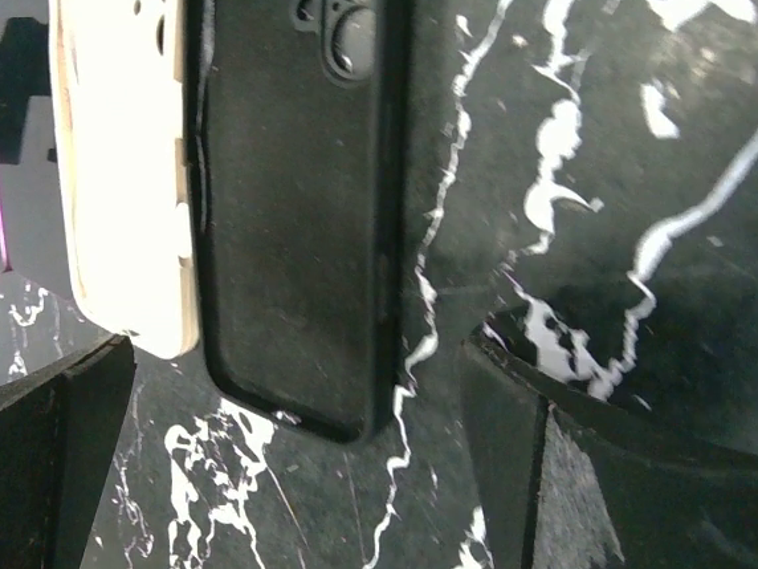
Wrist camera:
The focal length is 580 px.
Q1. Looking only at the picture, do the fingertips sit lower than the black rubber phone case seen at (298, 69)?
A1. Yes.

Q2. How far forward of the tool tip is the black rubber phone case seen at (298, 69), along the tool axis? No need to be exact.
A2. Around 3 inches forward.

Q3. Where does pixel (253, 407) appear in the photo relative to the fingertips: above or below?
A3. Pixel (253, 407) appears below the fingertips in the photo.

